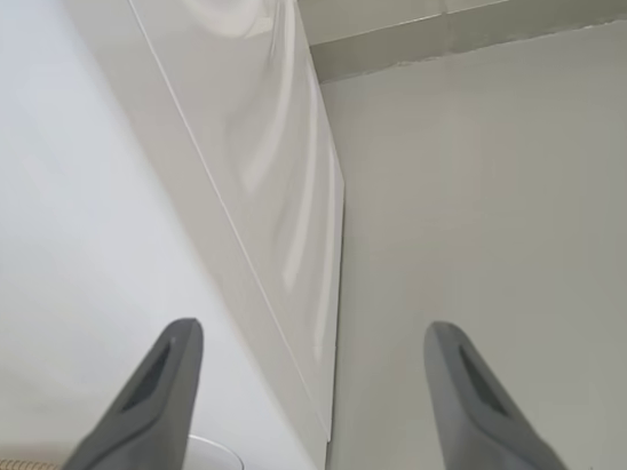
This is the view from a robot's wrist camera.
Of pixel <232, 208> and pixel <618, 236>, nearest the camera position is pixel <232, 208>.
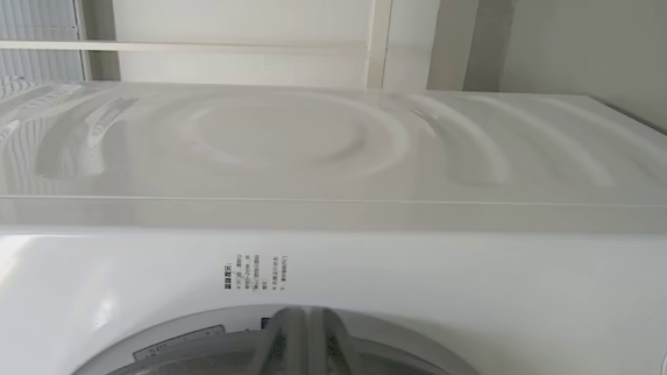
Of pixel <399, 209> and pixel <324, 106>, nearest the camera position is pixel <399, 209>.
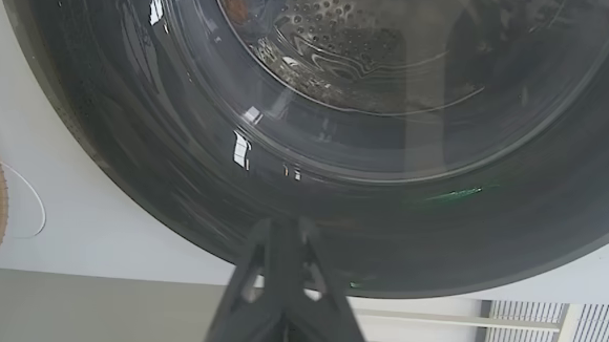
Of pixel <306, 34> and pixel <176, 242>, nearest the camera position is pixel <306, 34>.
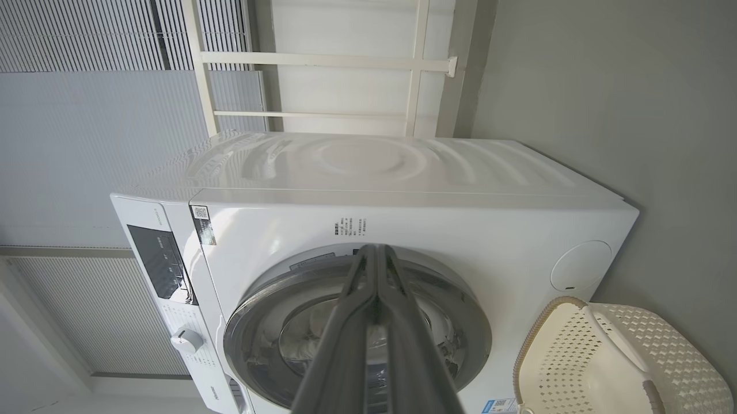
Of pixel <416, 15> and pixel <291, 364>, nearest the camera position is pixel <291, 364>.
